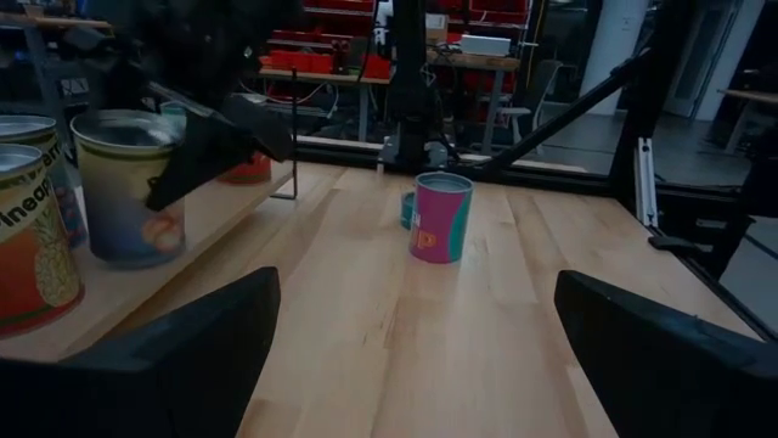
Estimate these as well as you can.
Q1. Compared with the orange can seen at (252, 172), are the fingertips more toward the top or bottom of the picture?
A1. bottom

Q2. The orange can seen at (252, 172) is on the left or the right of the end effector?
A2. left

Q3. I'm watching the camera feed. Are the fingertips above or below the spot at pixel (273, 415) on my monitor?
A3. above

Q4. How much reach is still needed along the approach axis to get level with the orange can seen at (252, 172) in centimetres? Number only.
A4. 37.2

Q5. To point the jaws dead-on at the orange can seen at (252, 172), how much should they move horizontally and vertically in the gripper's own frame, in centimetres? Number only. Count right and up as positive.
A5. -18.1, -5.0

